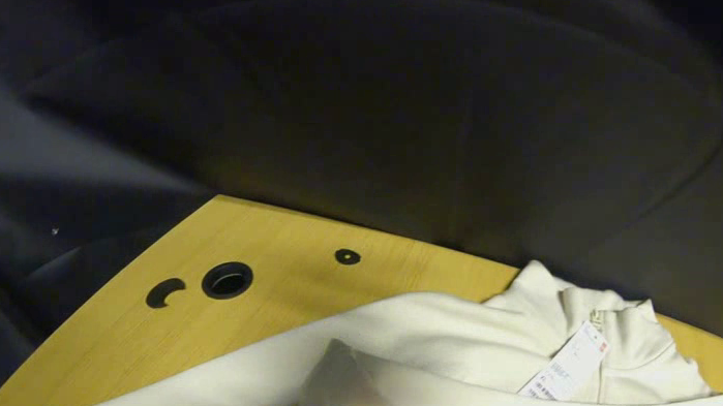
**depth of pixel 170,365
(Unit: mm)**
~223 mm

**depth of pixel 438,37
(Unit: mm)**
~182 mm

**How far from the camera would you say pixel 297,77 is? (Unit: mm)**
~233 mm

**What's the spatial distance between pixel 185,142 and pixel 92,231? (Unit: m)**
~0.268 m

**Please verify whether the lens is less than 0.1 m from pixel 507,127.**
no

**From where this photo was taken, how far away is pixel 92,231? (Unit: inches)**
~15.6 in

